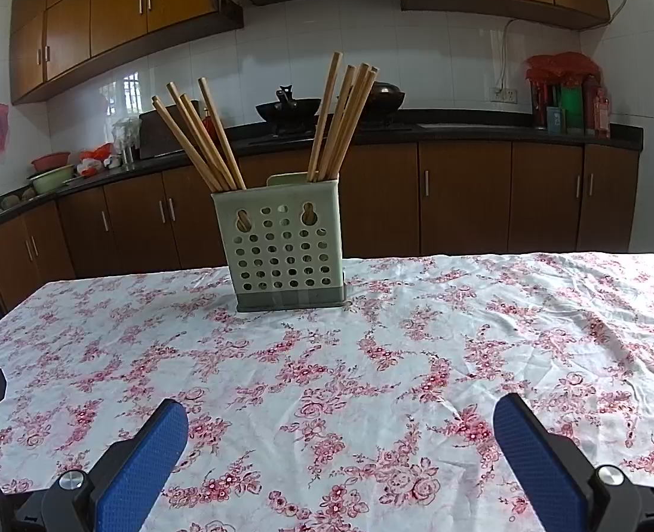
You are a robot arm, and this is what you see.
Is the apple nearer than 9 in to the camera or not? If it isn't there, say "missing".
missing
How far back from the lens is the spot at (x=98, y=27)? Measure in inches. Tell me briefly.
57 in.
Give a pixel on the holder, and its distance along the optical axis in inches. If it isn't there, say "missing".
(x=286, y=250), 15 in
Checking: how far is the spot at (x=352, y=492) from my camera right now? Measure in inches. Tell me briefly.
Roughly 8 in from the viewpoint.
